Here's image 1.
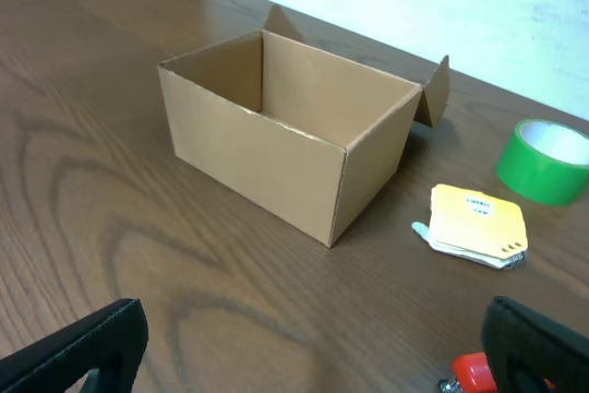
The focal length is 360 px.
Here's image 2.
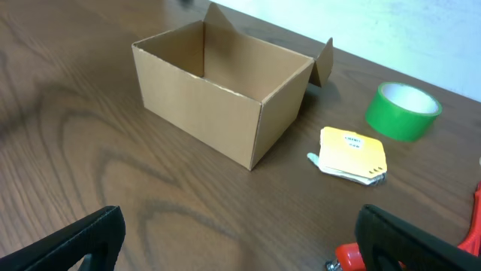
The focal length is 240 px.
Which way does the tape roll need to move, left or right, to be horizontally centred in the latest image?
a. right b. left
b
